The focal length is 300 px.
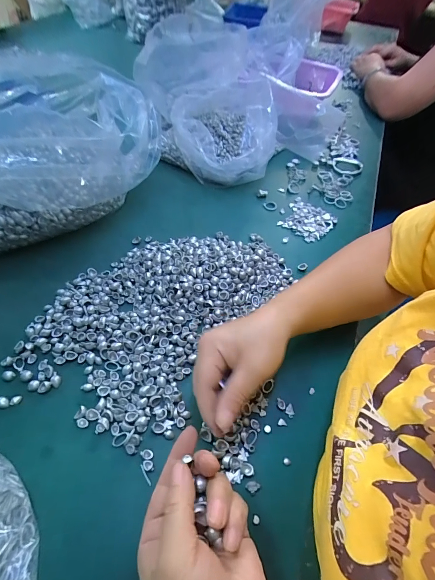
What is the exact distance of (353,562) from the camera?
154mm

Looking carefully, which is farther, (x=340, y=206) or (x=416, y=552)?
(x=340, y=206)

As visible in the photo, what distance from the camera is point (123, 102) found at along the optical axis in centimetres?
41.9

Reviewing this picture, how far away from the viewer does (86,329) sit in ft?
1.125

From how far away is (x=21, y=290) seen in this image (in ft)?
1.240

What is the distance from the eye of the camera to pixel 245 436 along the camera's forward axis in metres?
0.287

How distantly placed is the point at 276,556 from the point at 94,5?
1.571m

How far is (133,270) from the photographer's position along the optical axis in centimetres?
40.2

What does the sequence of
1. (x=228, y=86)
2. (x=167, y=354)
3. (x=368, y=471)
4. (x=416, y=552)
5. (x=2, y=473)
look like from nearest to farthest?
(x=416, y=552), (x=368, y=471), (x=2, y=473), (x=167, y=354), (x=228, y=86)

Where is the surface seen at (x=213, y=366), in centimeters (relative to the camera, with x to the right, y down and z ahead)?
(-0.3, 6.4, 25.3)

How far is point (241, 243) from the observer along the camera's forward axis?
44.7cm

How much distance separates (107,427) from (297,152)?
57.8 centimetres

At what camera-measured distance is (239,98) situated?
0.558 meters

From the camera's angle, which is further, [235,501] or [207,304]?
[207,304]

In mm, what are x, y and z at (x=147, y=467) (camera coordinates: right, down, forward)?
(-62, 156, 266)

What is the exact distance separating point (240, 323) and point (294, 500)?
159mm

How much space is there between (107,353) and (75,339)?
41 millimetres

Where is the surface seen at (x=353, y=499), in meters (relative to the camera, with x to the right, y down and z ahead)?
(0.080, 0.122, 0.177)

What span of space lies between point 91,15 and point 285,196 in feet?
3.950

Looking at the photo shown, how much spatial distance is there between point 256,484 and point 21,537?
0.608ft

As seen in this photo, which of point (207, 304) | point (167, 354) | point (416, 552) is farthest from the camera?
point (207, 304)

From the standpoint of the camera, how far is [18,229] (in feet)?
1.261

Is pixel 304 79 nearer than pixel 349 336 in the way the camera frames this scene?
No
